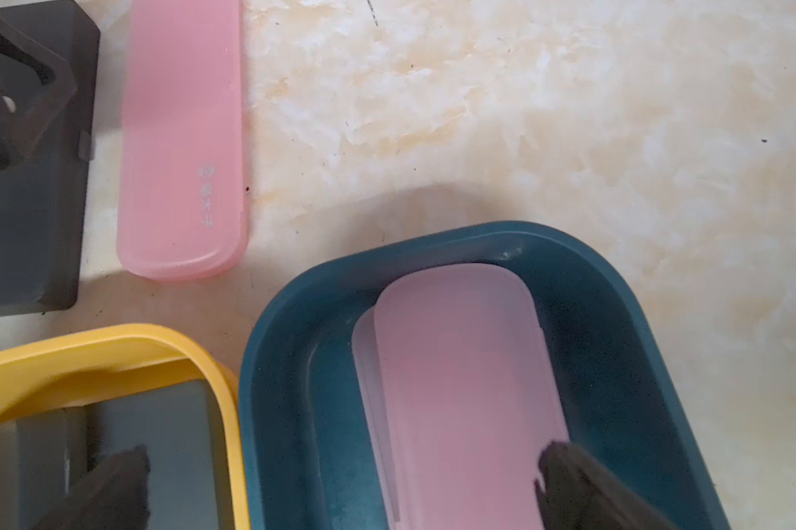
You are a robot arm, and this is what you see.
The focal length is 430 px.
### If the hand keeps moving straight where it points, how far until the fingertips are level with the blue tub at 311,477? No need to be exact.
0.08 metres.

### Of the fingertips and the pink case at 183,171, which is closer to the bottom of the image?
The fingertips.

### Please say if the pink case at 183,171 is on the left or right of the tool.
Left.

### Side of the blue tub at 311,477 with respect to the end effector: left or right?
Left.

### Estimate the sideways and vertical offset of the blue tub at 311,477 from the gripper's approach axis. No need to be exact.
0.02 metres left and 0.11 metres down.

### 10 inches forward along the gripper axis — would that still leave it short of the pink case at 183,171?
No.

